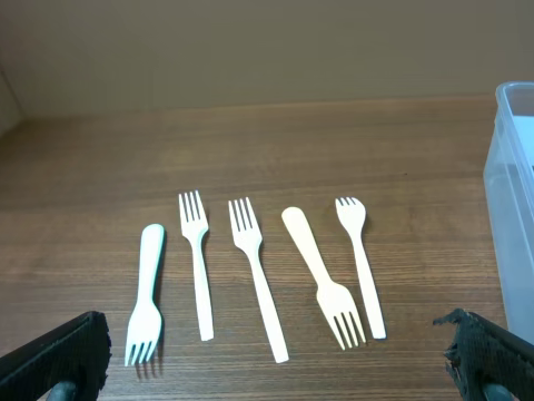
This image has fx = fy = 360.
Question: What's the fingertip-to-target distance if the target is the pale handle at <294, 216>?
Answer: 28cm

Question: Please report the left/right offset of the white fork at <195, 224> from the gripper.
Answer: left 9cm

Question: What is the depth gap between the gripper fingertips and the white fork at <195, 224>, along the approach direction only?
Answer: 25cm

